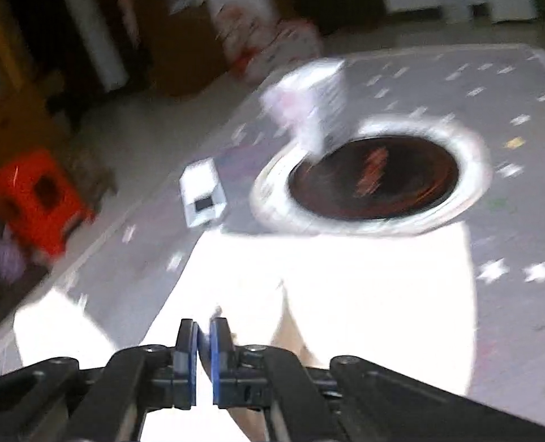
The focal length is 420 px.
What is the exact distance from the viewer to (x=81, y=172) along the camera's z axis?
2160 mm

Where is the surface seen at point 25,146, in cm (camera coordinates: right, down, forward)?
(-136.9, -43.4, 204.2)

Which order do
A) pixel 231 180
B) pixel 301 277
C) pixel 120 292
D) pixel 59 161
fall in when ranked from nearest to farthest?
pixel 301 277
pixel 120 292
pixel 231 180
pixel 59 161

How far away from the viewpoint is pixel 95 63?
14.983 ft

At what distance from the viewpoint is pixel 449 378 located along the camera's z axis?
0.260 meters

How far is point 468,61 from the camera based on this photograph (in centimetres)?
79.2

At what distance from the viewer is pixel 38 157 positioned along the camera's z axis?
188.6cm

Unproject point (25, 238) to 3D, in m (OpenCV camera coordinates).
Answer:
(-1.225, 0.085, 1.842)

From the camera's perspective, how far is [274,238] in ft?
1.465

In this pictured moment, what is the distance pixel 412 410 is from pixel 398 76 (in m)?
0.843

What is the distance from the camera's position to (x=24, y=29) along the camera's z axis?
145.81 inches

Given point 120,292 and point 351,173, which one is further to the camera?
point 351,173

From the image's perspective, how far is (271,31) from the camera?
3.647 m

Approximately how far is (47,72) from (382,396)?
479.3 cm

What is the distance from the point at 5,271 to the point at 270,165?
1640 millimetres

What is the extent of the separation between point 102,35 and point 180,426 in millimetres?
5088

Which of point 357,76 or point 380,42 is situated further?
point 380,42

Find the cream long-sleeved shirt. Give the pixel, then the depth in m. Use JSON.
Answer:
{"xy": [372, 288], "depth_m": 0.354}
